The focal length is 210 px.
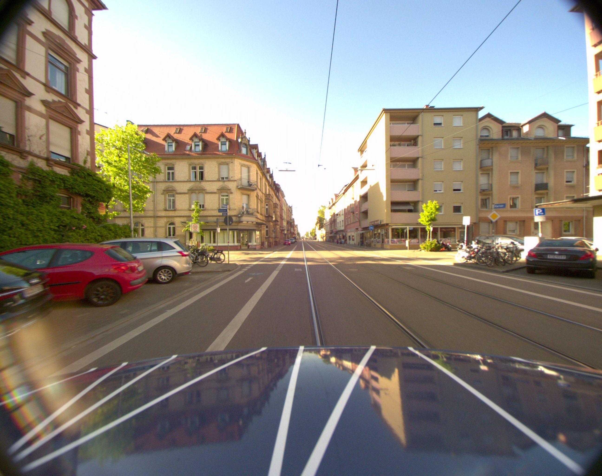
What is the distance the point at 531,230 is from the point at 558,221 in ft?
11.7

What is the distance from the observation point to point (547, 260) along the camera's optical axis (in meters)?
7.84

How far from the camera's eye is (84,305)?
4.79 m

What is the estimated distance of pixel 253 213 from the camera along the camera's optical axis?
28646 mm

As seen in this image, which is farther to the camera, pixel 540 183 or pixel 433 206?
pixel 540 183

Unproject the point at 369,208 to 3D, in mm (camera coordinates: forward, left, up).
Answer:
(33396, -10669, 4994)

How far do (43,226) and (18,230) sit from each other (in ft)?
2.27

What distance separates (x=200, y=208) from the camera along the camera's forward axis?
92.1 ft

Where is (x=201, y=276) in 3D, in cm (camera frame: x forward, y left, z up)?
(970, 462, -164)

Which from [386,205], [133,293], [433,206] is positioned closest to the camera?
[133,293]

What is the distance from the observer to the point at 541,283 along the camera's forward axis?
756cm

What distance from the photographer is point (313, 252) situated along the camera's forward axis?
23477 millimetres

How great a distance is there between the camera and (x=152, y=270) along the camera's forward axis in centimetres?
729

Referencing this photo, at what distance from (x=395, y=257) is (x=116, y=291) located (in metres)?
17.3

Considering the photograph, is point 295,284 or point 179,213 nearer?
point 295,284

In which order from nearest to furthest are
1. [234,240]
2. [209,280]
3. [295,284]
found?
[295,284], [209,280], [234,240]

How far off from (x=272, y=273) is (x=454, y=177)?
91.3 ft

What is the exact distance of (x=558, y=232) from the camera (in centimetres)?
2751

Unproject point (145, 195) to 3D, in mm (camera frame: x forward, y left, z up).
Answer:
(15621, 11551, 3311)

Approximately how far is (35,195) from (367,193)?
35.1 metres

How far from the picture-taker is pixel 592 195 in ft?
40.8

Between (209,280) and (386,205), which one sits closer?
(209,280)

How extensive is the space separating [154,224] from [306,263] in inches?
941
